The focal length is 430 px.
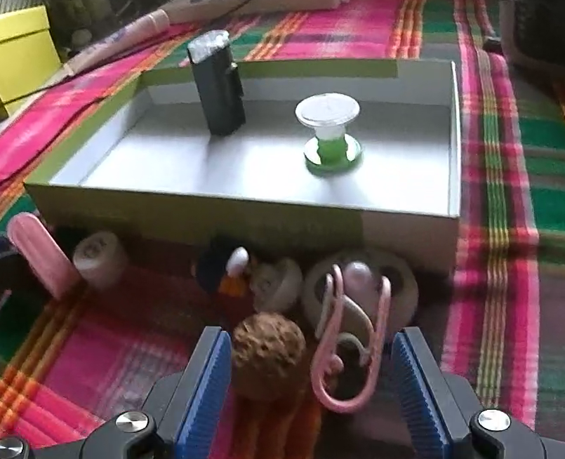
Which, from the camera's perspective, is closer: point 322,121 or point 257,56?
point 322,121

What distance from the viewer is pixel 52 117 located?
1.278ft

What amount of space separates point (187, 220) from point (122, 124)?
158 millimetres

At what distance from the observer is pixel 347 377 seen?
151 millimetres

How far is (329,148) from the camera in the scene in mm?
238

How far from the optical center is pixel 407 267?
0.171 meters

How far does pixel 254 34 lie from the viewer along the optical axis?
43.7 centimetres

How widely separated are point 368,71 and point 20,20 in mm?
458

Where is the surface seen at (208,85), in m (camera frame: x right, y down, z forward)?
(-0.048, -0.091, 0.263)

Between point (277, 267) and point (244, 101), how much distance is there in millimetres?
181

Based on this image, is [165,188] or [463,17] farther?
[463,17]

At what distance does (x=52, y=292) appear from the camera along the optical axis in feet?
0.658

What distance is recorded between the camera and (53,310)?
20.6cm

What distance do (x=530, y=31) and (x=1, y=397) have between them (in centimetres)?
41.7

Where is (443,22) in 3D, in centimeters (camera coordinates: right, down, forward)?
(17.0, -22.3, 40.2)

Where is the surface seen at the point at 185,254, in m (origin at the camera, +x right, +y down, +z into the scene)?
(-0.049, 0.013, 0.216)

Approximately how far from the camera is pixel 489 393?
5.42 inches

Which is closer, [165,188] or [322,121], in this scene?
[322,121]

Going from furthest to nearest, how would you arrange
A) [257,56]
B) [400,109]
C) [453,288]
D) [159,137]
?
[257,56]
[159,137]
[400,109]
[453,288]

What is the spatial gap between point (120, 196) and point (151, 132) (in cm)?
12.4

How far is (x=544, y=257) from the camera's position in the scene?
0.569 ft

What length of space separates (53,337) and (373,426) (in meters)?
0.158

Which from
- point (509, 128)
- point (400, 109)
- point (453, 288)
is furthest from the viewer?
point (400, 109)
